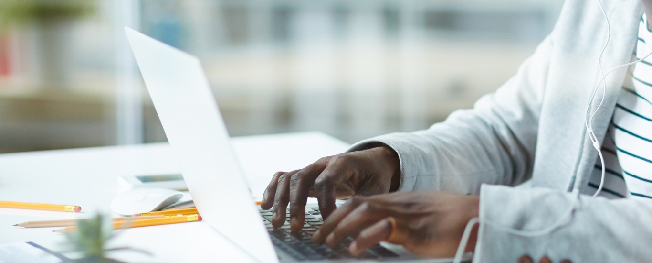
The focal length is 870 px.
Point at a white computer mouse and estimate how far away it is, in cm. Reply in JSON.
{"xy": [143, 200], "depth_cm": 98.0}
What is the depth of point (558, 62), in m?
1.153
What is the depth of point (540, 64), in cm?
120.7
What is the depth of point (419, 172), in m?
1.007
